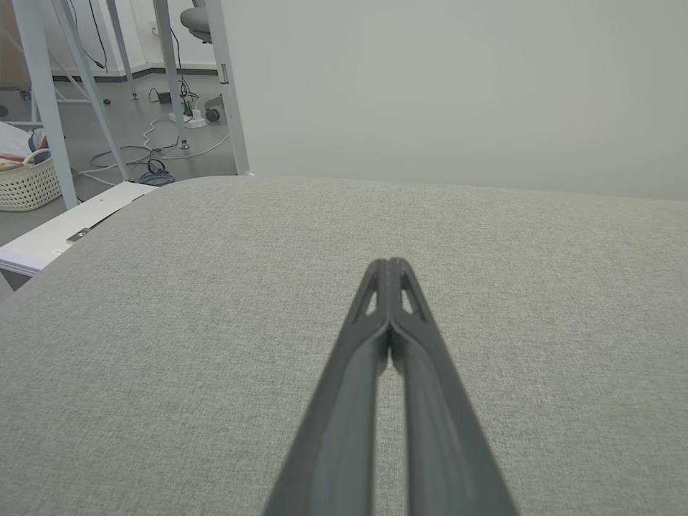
Depth to the white basket @ x=6, y=189, please. Measure in cm. Digits only. 109.0
Depth to the spot at pixel x=244, y=120, please. Measure in cm. Digits only. 70.4
Depth to the spot at pixel x=88, y=226, please. Measure in cm. Digits only. 74.9
